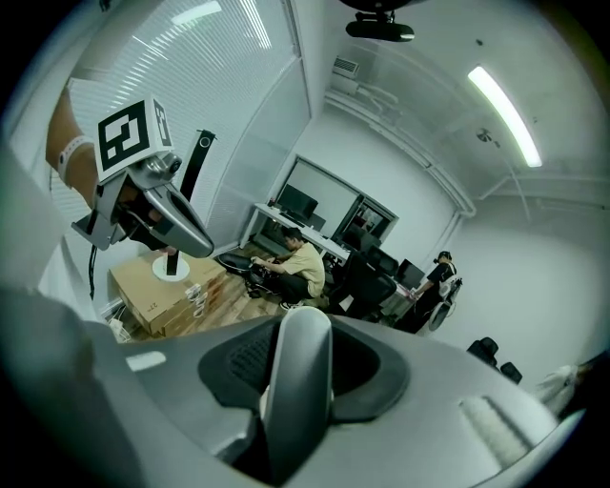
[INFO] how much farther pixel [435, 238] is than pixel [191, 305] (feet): 5.3
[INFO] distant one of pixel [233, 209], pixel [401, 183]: pixel [401, 183]
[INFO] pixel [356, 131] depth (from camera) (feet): 6.9
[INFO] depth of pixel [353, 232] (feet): 7.7
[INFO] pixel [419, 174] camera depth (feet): 7.1
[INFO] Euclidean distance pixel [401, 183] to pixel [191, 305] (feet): 11.0
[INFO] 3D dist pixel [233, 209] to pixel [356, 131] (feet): 8.1
